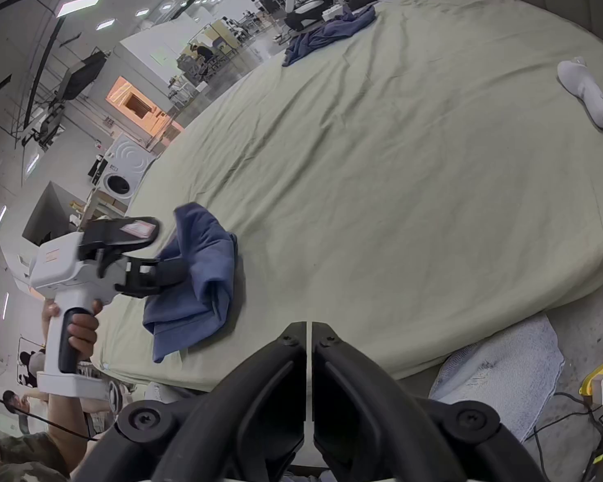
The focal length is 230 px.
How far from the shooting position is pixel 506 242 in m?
0.145

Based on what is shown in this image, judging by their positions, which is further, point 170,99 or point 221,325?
point 170,99

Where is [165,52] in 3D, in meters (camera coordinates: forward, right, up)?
(4.342, -3.898, 5.249)

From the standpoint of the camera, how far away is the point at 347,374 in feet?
0.225

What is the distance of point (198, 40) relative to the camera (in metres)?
4.408

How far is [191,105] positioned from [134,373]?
604.1cm

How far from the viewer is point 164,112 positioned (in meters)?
5.509

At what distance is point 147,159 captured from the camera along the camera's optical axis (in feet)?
8.630

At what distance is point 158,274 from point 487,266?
0.356 m

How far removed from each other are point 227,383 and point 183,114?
6209 millimetres

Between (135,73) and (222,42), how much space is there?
269.1 centimetres

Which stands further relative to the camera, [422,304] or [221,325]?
[221,325]

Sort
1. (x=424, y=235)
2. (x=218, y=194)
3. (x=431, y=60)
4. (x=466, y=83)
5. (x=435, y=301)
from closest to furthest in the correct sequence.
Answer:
(x=435, y=301), (x=424, y=235), (x=466, y=83), (x=431, y=60), (x=218, y=194)

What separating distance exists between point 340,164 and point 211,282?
0.219 meters

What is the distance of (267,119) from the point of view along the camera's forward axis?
0.475 m

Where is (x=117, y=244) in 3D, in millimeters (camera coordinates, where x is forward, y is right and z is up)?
(180, -178, -6)

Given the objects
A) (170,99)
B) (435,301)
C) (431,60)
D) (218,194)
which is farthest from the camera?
(170,99)

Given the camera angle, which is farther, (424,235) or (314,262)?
(314,262)

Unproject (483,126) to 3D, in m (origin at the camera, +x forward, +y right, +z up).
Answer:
(0.193, 0.211, 0.131)

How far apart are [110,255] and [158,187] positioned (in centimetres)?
73.8

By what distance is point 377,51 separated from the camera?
0.377 m

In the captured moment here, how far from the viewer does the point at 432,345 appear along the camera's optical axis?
154mm

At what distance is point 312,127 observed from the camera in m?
0.362
